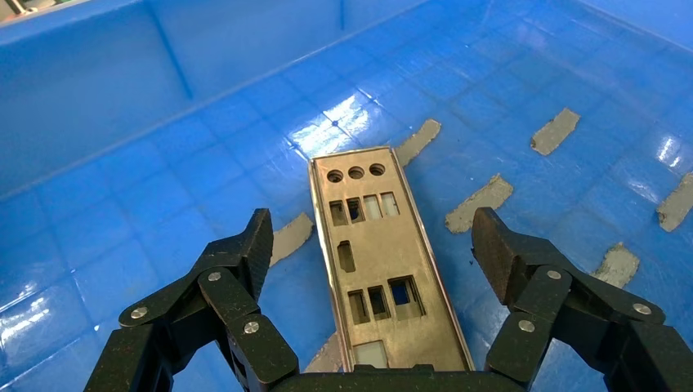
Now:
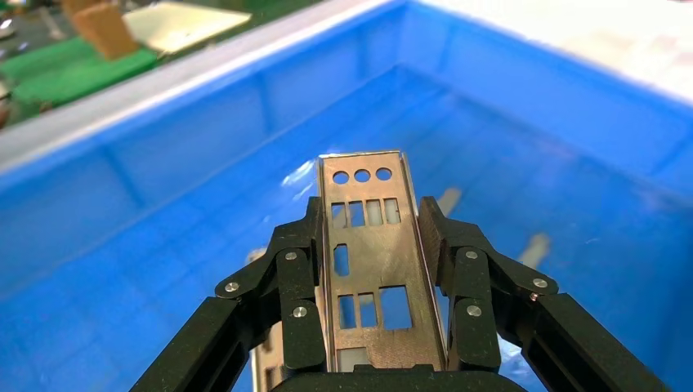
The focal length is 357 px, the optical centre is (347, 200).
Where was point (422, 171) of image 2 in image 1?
[528, 91]
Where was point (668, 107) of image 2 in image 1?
out of view
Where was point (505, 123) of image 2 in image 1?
[639, 43]
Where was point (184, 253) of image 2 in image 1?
[235, 155]
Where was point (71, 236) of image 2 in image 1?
[109, 120]
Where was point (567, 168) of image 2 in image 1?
out of view
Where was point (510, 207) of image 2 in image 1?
[648, 141]
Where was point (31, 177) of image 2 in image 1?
[60, 29]
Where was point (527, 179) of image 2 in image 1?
[671, 111]
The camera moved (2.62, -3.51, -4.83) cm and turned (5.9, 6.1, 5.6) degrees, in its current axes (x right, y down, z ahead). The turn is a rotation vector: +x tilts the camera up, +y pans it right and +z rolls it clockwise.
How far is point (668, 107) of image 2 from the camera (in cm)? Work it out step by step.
Match in image 1: out of view, so can't triangulate
Depth by eye ≈ 27.0 cm
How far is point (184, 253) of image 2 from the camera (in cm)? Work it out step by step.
Match in image 1: (235, 155)
Lens distortion: small
Corrected for the turn = (235, 155) rotated by (-5.9, -6.1, -5.6) degrees = (190, 204)
Disparity in y = 204 - 253 = -49 px
Pixels from centre = 204 - 200 = 4 px
Depth = (focal length × move down - pixels from centre × move ahead) / disparity = (357 × (-3.51) - 4 × (-4.83)) / (-49) = (-1253.07 - (-19.32)) / (-49) = -1233.75 / (-49) = 25.2 cm
